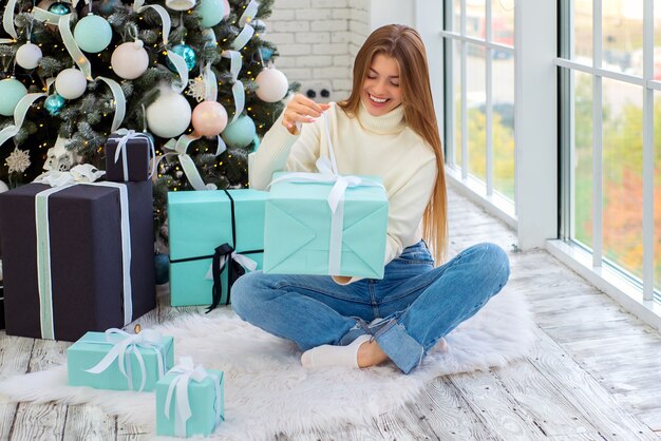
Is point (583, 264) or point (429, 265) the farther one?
point (583, 264)

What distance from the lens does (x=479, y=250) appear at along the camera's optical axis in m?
2.71

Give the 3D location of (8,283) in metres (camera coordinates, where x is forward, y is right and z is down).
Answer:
(3.07, -0.92, 0.18)

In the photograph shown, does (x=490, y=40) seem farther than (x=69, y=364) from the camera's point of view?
Yes

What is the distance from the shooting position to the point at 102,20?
3426 millimetres

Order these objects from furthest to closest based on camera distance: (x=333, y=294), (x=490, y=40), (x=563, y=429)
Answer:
(x=490, y=40)
(x=333, y=294)
(x=563, y=429)

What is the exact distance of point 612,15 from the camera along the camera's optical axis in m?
3.40

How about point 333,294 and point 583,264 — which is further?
point 583,264

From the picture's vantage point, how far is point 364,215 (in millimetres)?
2439

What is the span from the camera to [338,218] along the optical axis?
2.43 meters

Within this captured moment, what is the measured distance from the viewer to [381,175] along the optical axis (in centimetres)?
276

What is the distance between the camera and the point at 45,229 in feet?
9.85

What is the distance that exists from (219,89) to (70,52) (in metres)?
0.54

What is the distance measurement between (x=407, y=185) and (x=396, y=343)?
1.32 ft

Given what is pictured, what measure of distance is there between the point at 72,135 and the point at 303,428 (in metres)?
1.54

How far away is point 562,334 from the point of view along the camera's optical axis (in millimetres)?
3057

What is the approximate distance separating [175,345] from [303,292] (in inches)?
16.3

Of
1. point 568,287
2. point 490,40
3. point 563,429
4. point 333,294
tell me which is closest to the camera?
point 563,429

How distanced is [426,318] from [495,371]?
267 millimetres

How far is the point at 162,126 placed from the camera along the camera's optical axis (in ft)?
11.6

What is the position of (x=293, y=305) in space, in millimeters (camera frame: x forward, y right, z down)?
(2789, -98, 222)

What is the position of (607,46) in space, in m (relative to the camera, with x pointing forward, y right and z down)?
(3.46, 0.90, -0.56)

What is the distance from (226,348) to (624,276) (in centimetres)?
135
